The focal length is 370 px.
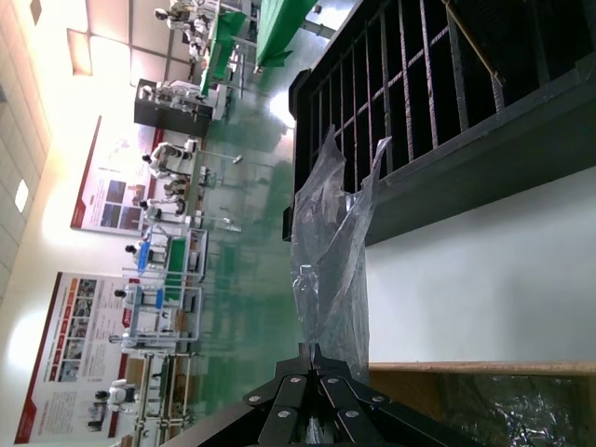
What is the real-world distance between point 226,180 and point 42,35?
13.866 ft

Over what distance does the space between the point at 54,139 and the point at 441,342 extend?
8835mm

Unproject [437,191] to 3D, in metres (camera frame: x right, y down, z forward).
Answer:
(0.168, -0.036, 0.433)

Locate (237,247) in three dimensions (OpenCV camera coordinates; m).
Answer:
(-0.761, 0.336, 4.842)

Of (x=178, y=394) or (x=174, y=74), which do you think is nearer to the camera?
(x=178, y=394)

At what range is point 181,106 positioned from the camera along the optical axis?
21.917ft

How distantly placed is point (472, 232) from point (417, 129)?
0.158 metres

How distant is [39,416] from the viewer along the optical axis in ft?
20.077

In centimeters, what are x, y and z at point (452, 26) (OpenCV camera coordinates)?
(17.1, -21.3, 39.4)

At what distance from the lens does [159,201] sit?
683.8 cm

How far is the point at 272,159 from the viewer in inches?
158.29

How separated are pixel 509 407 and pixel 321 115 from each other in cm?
52.5

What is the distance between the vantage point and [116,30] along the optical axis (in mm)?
7489

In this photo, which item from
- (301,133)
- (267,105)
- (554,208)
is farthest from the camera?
(267,105)

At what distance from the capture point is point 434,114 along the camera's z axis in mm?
395

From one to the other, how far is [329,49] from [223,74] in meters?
5.556

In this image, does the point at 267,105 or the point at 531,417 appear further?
the point at 267,105

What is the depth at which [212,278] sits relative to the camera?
19.752 ft

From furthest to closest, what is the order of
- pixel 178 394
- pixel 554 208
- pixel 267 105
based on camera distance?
pixel 178 394 → pixel 267 105 → pixel 554 208

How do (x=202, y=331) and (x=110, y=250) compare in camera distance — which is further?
(x=110, y=250)

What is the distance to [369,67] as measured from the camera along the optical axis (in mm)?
542

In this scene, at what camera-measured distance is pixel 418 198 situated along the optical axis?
0.454 m

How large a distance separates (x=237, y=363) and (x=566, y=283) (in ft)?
13.383
